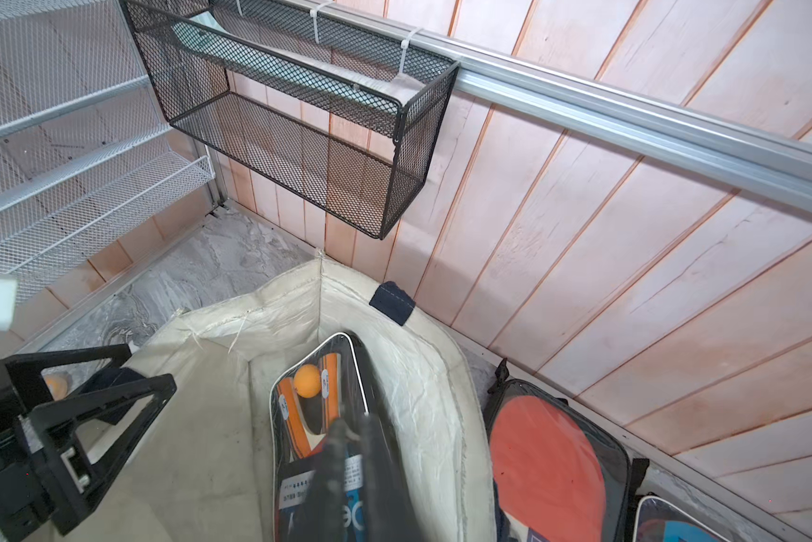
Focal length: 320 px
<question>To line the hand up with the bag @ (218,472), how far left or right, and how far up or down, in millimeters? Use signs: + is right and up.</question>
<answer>-166, -291</answer>
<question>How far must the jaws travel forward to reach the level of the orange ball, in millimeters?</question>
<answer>212</answer>
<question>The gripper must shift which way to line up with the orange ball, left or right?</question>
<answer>left</answer>
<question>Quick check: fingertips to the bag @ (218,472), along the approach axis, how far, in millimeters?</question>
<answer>163</answer>
